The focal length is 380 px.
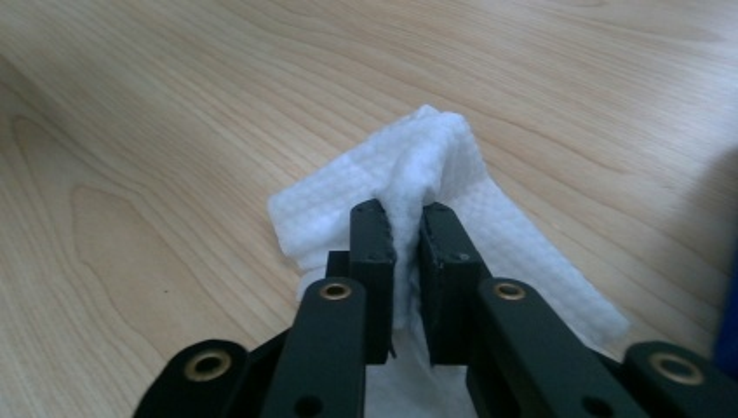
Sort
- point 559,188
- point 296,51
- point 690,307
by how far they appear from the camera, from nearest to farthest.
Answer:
point 690,307, point 559,188, point 296,51

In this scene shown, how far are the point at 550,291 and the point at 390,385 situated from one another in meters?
0.04

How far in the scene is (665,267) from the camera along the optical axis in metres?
0.11

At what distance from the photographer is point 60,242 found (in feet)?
0.41

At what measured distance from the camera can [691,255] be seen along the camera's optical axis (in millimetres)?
111

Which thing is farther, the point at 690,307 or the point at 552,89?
the point at 552,89

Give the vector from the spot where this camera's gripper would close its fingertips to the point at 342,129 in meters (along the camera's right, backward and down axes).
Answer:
(-0.019, -0.034, -0.037)

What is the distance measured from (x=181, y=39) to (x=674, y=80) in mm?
221

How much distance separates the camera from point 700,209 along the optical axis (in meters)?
0.12

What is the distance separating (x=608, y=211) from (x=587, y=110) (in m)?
0.05

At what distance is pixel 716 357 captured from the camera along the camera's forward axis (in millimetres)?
95

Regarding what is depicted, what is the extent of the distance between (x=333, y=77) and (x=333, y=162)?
0.217 feet

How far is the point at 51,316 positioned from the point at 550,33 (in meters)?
0.22

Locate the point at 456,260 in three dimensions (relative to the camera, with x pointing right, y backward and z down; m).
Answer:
(0.017, -0.073, 0.010)

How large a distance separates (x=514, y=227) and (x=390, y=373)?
0.159ft

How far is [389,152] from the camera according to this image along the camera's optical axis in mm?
110

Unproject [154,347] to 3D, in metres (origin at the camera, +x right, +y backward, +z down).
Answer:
(-0.060, -0.106, 0.039)

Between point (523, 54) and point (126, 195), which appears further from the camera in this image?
point (523, 54)

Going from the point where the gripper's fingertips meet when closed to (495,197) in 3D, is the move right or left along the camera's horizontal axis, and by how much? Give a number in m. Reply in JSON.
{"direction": "right", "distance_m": 0.027}

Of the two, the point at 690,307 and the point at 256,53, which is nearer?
the point at 690,307

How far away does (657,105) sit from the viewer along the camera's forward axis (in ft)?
0.47

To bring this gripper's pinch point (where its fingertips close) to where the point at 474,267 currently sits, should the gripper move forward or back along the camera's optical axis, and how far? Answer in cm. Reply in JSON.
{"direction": "back", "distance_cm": 4.0}

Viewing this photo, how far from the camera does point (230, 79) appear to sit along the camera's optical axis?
168 mm

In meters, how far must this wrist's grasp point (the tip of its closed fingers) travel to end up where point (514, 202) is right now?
0.04

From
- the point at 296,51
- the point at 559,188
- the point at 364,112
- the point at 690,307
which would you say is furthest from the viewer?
the point at 296,51

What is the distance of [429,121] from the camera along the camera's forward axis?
0.358 ft

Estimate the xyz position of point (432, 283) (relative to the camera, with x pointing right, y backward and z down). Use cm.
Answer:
(1.3, -7.8, 1.5)
